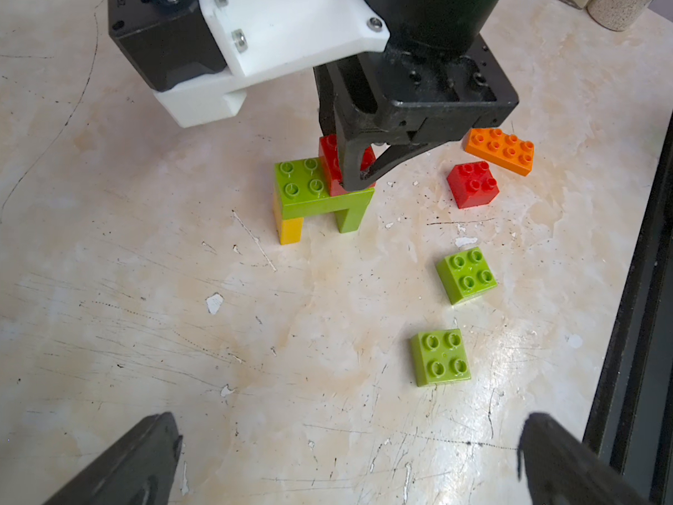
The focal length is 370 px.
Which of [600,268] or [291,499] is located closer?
[291,499]

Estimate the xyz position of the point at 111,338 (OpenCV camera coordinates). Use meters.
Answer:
(-0.146, 0.051, 0.246)

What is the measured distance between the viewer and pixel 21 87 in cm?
30.5

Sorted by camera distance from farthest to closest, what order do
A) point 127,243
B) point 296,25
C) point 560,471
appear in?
point 127,243, point 296,25, point 560,471

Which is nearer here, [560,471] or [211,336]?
[560,471]

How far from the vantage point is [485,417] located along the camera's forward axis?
0.859ft

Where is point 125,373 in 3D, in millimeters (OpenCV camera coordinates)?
(-132, 70, 240)

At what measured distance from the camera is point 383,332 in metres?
0.27

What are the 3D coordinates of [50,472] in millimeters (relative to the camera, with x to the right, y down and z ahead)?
(-159, 114, 217)

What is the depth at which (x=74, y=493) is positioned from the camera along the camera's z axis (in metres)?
0.07

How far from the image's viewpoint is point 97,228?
27.1 centimetres

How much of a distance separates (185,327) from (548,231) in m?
0.31

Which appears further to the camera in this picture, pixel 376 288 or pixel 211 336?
pixel 376 288

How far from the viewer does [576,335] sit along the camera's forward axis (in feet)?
0.97

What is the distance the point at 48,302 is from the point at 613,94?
58.0cm

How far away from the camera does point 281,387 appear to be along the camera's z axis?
25.0 cm

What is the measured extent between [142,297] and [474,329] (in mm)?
240

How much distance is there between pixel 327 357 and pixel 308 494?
0.07 meters

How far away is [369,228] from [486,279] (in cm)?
9.7

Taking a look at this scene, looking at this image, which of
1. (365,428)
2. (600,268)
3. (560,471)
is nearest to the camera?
(560,471)

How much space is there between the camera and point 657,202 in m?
0.36

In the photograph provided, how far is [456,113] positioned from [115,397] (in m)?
0.24

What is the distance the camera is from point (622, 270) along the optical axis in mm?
325
